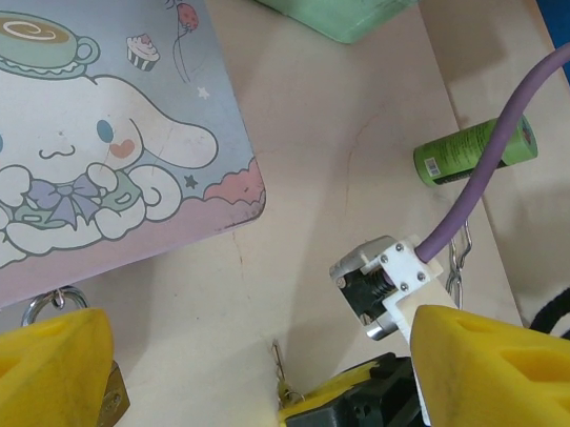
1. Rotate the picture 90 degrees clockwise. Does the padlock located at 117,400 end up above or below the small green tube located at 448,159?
above
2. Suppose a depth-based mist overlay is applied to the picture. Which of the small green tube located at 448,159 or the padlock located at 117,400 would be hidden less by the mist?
the padlock
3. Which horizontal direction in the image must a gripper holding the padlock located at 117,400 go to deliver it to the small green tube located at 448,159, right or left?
right
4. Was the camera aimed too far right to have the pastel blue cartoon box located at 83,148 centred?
yes
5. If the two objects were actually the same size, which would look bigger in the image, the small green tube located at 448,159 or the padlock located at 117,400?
the padlock
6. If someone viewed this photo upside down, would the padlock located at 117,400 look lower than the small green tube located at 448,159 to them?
no
